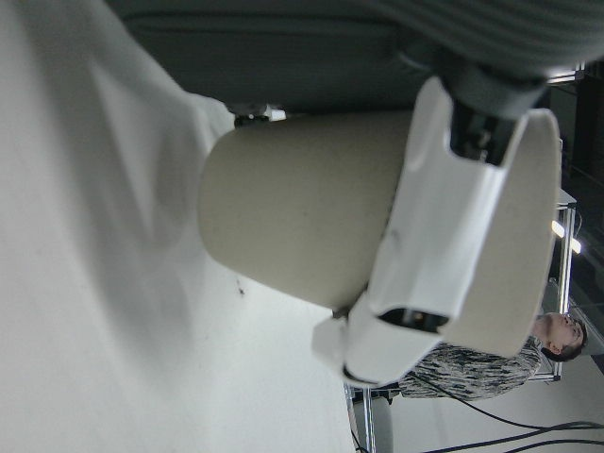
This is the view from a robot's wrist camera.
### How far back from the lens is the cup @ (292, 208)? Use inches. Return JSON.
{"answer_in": 4.5}

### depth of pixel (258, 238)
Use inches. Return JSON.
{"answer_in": 4.7}

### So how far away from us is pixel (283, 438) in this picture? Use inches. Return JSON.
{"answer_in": 11.0}

